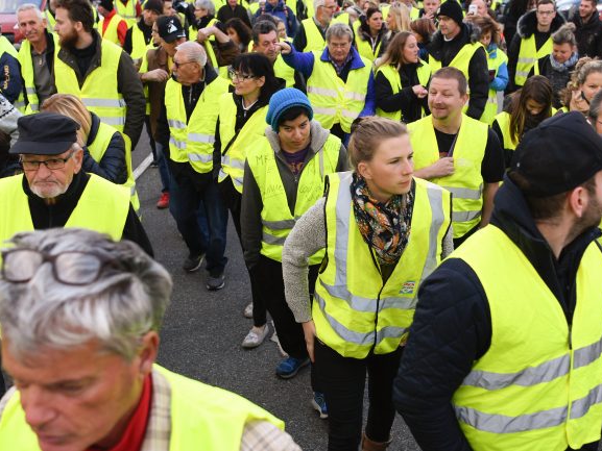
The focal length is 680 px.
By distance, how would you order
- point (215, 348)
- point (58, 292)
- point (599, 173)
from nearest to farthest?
point (58, 292), point (599, 173), point (215, 348)

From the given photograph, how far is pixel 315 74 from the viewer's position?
6.28 metres

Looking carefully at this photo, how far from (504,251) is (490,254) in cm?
4

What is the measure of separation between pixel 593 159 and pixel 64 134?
2145 millimetres

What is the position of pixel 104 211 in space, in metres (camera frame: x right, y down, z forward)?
(-0.88, -0.06, 3.02)

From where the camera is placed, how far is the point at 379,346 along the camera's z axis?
9.57 feet

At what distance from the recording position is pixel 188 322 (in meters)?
5.16

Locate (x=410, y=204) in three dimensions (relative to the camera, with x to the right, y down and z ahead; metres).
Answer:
(0.46, -0.09, 2.86)

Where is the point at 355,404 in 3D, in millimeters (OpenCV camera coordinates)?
(242, 803, 3037)

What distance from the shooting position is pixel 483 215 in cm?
423

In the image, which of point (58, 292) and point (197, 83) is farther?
point (197, 83)

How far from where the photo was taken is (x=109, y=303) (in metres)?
1.26

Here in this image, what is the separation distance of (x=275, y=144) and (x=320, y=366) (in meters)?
1.40

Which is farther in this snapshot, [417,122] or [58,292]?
[417,122]

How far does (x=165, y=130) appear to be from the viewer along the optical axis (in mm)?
6047

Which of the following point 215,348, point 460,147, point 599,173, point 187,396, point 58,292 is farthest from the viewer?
point 215,348

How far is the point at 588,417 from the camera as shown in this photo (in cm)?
217

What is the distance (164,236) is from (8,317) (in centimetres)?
550

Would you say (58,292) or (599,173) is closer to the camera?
(58,292)

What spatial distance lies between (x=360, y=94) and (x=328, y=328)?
3.63m

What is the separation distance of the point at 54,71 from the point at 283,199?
2.85 meters

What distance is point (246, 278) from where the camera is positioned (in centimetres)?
584

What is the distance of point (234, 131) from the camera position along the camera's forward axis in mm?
4868
